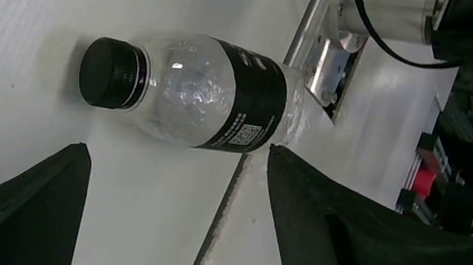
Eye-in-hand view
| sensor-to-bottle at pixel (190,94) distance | 217 mm |
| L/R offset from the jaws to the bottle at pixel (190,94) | 5 mm to the right |
